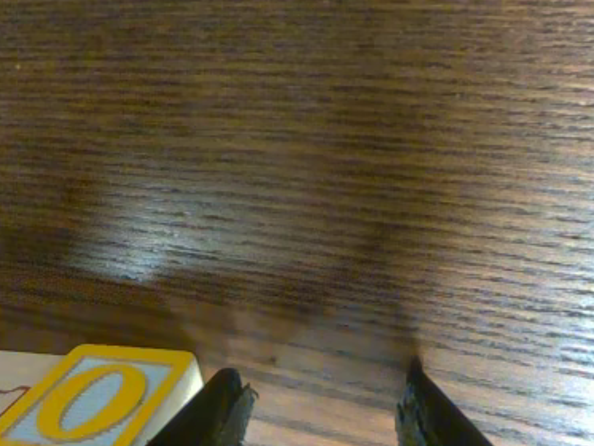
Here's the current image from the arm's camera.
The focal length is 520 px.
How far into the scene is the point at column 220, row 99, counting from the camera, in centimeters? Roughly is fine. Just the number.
8

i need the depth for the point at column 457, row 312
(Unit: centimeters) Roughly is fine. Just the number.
9

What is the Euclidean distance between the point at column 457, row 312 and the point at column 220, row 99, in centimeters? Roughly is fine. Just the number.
5

